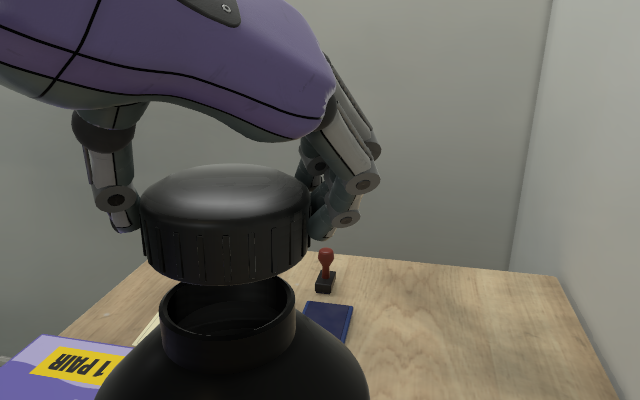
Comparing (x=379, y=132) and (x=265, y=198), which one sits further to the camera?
(x=379, y=132)

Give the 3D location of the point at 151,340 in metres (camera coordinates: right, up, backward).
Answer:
(-0.087, -0.072, -0.248)

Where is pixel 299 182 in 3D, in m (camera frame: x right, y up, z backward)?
(-0.010, 0.009, -0.242)

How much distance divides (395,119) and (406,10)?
26.0 cm

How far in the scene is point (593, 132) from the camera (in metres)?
0.759

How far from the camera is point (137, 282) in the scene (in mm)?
831

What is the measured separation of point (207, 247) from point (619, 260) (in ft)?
2.022

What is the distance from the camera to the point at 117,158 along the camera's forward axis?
0.618ft

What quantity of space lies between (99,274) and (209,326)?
4.731ft

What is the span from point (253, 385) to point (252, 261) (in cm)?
5.9

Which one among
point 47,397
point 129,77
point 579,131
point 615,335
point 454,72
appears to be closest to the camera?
point 129,77

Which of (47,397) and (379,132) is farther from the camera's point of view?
(379,132)

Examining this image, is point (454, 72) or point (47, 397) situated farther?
point (454, 72)

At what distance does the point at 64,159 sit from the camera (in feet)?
4.837

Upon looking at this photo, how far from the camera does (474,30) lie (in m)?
1.123

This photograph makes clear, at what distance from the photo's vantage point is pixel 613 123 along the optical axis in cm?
68.4

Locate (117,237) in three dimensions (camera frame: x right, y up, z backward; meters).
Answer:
(-0.646, -0.120, -1.533)

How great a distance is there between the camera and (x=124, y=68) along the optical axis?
0.114 meters

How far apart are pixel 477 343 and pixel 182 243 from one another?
23.09 inches

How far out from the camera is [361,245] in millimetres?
1369

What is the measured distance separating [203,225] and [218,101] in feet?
0.245

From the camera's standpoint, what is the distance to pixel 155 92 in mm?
126

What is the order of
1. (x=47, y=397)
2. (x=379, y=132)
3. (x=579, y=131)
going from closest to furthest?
(x=47, y=397) → (x=579, y=131) → (x=379, y=132)
